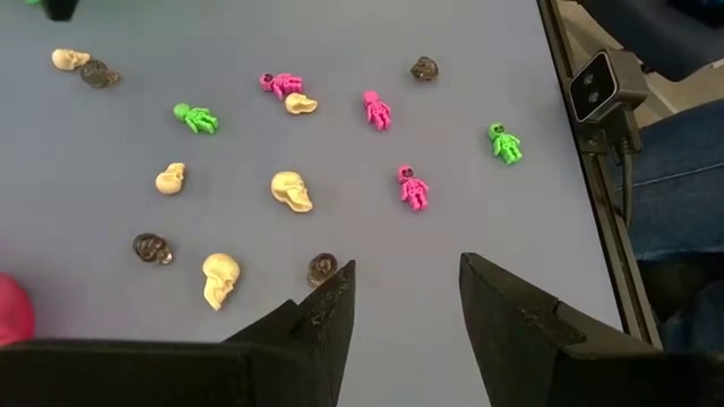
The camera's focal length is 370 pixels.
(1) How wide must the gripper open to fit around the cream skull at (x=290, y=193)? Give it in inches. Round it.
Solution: 1 in.
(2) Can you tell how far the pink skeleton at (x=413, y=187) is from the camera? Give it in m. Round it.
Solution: 0.27 m.
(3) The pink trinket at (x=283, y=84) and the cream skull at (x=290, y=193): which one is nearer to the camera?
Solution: The cream skull.
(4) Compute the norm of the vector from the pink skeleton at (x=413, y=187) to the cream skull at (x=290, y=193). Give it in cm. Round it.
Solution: 9 cm.
